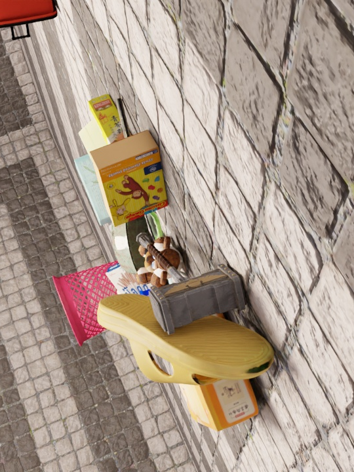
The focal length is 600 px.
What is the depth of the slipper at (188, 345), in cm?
72.4
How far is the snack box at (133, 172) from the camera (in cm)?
87.8
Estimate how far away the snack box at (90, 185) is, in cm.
146.7
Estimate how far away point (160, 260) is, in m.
0.948
